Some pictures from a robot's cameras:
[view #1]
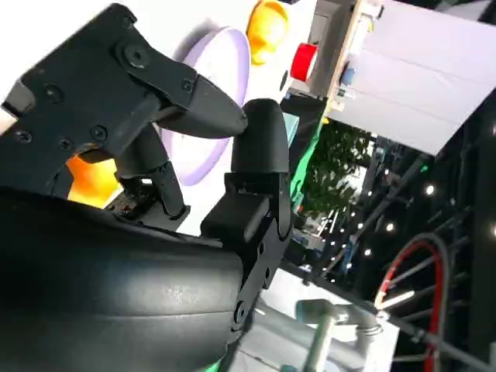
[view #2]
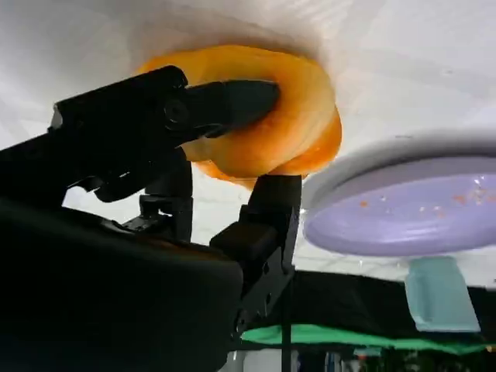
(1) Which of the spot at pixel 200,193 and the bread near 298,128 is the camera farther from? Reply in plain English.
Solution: I think the spot at pixel 200,193.
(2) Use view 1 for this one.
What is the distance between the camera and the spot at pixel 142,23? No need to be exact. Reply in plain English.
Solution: Its depth is about 9in.
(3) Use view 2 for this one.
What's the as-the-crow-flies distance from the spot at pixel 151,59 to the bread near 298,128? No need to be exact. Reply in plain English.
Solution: About 3in, straight-line.
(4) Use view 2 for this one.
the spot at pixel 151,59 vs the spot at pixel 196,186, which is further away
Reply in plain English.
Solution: The spot at pixel 196,186 sits farther back.
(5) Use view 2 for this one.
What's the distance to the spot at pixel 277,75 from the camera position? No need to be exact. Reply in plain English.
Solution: Estimated at 5in.
